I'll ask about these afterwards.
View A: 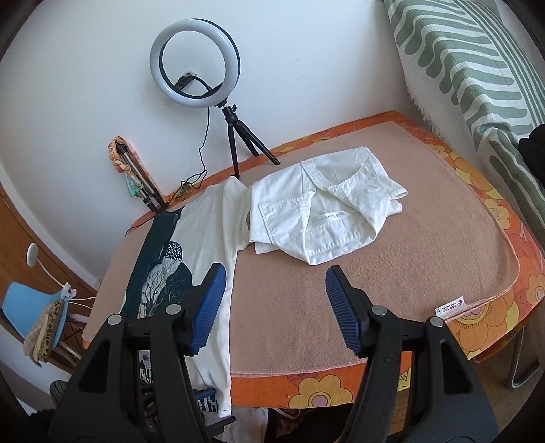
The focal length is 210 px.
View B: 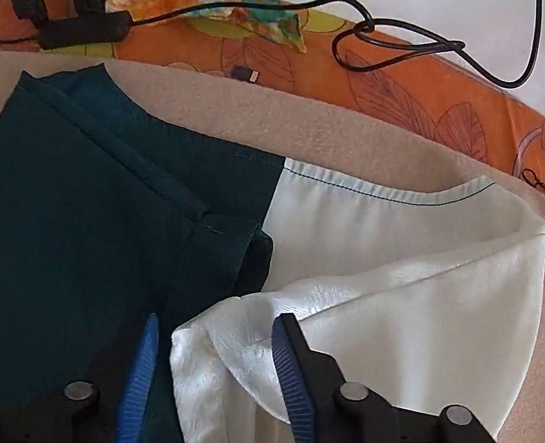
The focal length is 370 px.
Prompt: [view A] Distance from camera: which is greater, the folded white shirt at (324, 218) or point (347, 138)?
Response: Point (347, 138) is farther.

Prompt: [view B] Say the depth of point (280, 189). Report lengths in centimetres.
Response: Looks like 16.1 centimeters.

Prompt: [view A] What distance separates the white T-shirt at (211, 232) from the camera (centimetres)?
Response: Its depth is about 45.2 centimeters.

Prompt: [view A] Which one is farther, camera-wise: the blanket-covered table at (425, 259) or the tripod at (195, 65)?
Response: The tripod, it's more distant.

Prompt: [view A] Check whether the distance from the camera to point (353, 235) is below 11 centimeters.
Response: No

